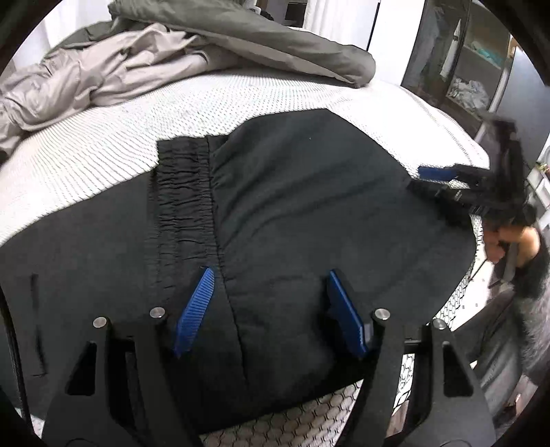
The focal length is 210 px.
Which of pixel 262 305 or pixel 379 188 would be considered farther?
pixel 379 188

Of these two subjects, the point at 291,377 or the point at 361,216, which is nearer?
the point at 291,377

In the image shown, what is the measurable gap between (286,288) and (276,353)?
44mm

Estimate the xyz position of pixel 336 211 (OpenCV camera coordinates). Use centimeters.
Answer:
(5.4, -0.9, 17.2)

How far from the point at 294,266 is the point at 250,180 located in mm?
82

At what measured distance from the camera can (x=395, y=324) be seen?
0.071 m

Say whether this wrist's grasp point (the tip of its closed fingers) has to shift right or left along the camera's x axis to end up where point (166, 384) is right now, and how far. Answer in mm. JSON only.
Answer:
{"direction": "left", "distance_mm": 32}

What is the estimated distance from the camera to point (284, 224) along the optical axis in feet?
0.531

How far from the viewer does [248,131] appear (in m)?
0.196

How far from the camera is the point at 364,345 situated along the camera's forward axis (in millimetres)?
65

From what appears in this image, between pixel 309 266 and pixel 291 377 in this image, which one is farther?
pixel 309 266

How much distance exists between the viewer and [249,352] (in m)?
0.108

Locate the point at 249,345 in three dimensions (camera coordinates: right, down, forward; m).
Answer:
(-0.014, 0.074, 0.111)

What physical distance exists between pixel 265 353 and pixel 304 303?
0.040 m

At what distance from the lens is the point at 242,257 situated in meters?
0.146

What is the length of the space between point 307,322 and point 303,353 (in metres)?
0.020

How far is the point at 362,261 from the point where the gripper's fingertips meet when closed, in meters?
0.071

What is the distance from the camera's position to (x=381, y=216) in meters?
0.170

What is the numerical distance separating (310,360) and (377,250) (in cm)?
9.8

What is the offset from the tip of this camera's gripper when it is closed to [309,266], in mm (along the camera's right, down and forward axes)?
(27, -4, 12)

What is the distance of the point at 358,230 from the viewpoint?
16.4cm

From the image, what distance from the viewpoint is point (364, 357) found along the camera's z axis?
2.47 inches

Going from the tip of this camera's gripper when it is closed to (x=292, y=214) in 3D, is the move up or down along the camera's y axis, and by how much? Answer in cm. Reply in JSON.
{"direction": "up", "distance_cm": 4.1}

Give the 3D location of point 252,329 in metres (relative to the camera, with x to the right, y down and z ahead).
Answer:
(-0.012, 0.066, 0.117)
